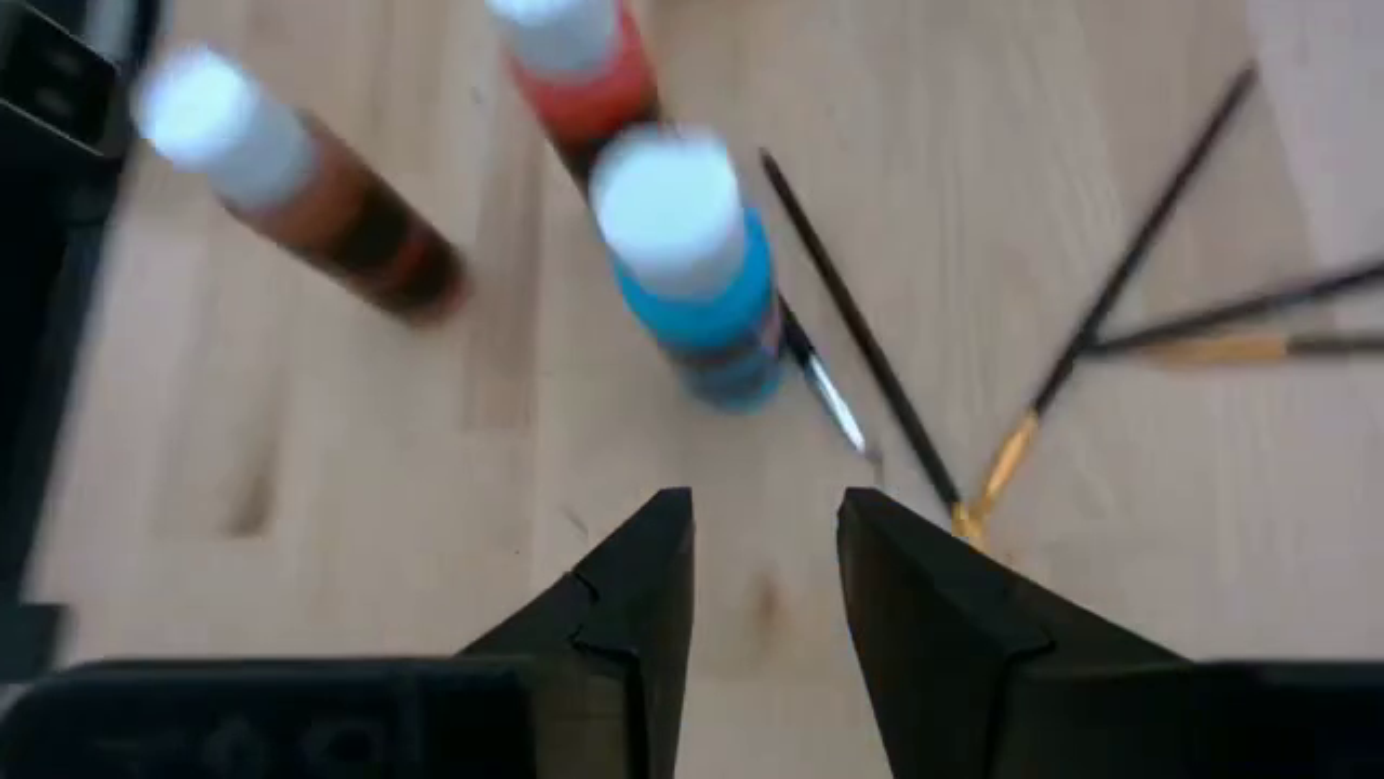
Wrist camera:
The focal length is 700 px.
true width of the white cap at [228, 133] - 2.6 cm
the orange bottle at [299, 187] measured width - 3.1 cm
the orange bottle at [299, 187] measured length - 10.3 cm
